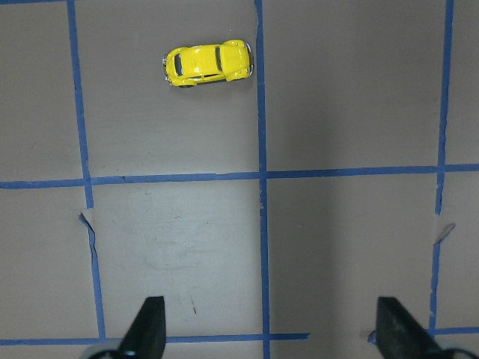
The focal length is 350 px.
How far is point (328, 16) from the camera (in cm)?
44.4
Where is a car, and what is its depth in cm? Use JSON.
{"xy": [227, 61], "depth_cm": 42.6}
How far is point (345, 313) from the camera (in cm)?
50.3
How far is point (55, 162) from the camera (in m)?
0.476
